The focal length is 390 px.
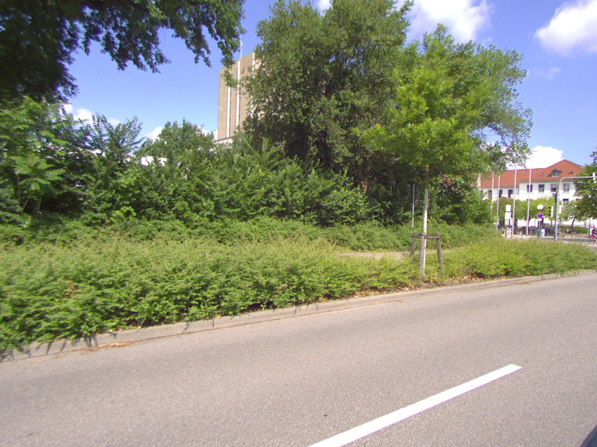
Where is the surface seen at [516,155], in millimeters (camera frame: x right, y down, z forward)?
(17334, -5203, 31066)

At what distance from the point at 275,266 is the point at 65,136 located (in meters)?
7.40

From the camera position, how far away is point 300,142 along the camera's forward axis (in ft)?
61.5

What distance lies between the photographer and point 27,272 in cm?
488

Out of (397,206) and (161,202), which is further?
(397,206)

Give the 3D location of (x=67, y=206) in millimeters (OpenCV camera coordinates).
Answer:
(-6403, -441, 10935)

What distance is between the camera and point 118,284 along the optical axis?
4863 millimetres

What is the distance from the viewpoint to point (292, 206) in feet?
49.4

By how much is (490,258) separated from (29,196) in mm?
11748

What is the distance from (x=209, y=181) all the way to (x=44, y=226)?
16.5 feet

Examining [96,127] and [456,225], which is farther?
[456,225]

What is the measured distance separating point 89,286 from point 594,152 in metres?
53.7

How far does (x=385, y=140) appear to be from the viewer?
952 cm

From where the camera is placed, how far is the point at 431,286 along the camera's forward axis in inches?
343

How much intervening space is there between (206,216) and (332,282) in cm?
669

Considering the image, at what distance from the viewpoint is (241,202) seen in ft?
44.1

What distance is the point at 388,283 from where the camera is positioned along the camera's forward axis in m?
7.94

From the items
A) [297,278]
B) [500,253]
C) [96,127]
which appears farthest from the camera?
[96,127]

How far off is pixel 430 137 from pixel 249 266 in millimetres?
5229

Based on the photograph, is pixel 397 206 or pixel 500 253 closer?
pixel 500 253

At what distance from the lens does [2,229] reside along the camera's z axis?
926 cm

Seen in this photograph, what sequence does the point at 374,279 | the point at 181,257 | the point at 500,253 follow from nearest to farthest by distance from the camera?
the point at 181,257, the point at 374,279, the point at 500,253

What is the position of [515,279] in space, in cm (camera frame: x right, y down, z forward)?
(579, 144, 1044)
